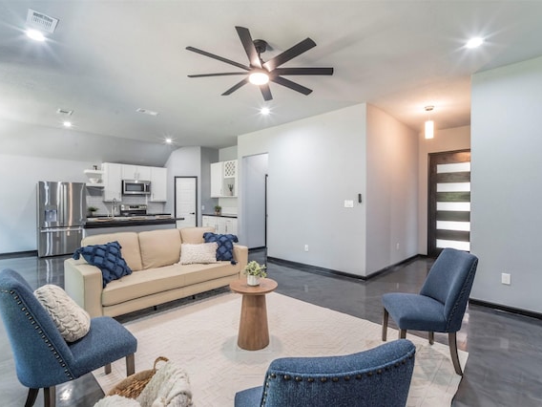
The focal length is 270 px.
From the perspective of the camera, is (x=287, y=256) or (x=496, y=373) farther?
(x=287, y=256)

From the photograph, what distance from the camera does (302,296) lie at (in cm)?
376

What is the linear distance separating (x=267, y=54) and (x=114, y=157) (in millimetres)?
6373

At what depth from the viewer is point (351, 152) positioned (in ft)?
15.0

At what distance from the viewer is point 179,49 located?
2.89 meters

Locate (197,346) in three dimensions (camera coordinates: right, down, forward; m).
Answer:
(-0.67, 1.30, 2.51)

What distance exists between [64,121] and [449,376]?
7334 millimetres

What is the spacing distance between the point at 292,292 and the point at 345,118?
2.99m

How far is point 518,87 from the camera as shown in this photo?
3.17m

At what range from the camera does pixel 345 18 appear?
2.37m

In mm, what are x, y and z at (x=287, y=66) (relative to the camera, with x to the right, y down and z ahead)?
(205, -1654, 3300)

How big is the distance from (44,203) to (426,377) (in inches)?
311

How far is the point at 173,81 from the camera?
369 centimetres

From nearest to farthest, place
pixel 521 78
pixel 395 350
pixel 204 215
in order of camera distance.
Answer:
pixel 395 350 < pixel 521 78 < pixel 204 215

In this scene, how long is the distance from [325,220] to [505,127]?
2.81m

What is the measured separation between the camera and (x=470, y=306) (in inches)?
136

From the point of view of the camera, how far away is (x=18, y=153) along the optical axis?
653cm

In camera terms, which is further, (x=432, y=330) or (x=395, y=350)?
(x=432, y=330)

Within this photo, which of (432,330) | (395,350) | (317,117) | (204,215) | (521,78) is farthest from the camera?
(204,215)

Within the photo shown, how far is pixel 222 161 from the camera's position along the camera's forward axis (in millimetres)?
7983

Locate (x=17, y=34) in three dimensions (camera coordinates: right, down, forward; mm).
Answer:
(-2427, -1617, 2689)

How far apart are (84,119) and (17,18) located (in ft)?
11.3
